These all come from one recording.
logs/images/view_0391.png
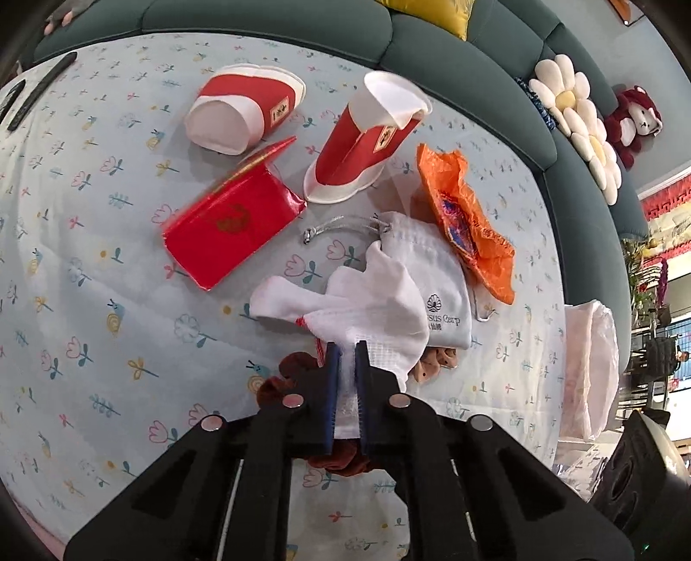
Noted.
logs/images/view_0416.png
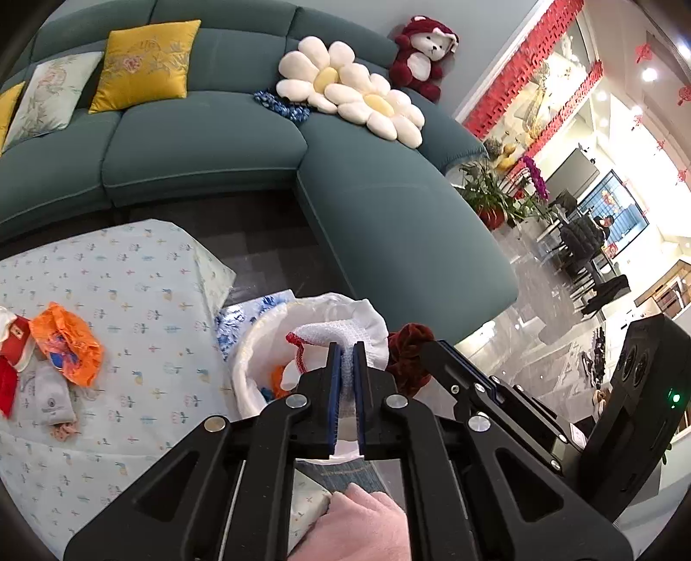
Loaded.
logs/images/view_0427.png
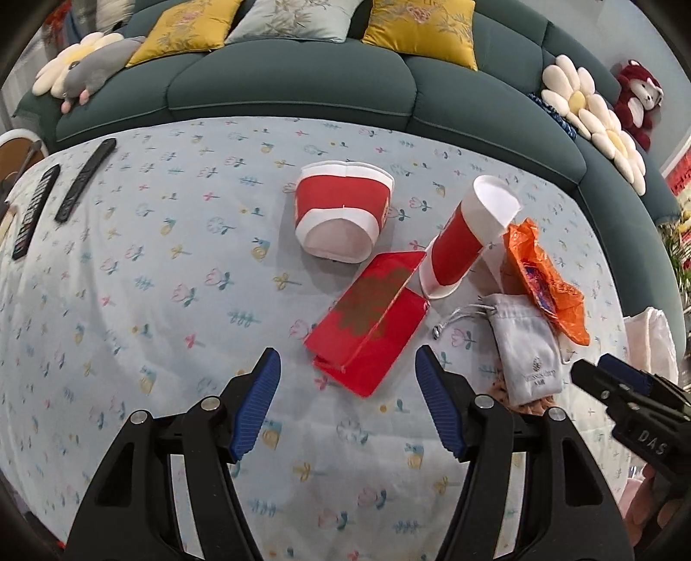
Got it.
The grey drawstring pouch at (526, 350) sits 17.4 cm from the camera.
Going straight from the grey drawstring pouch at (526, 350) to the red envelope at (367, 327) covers 14.0 cm.
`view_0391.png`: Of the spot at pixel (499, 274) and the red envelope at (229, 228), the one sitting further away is the spot at pixel (499, 274).
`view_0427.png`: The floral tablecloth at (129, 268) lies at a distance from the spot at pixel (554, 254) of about 45.4 cm.
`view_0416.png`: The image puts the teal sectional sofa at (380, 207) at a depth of 74.2 cm.
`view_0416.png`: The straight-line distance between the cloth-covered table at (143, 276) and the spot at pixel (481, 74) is 186.1 cm.
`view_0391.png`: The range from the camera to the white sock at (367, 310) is 13.2 cm.
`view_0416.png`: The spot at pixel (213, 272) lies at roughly 50.6 cm from the camera.
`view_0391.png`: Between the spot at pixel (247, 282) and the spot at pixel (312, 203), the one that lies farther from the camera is the spot at pixel (312, 203).
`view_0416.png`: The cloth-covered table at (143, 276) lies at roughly 32.8 cm from the camera.
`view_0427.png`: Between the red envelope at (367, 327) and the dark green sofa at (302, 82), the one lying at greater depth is the dark green sofa.
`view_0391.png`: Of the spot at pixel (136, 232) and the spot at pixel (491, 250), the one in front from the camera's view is the spot at pixel (136, 232).
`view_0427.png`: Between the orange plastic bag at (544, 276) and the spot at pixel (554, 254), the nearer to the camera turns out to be the orange plastic bag at (544, 276).
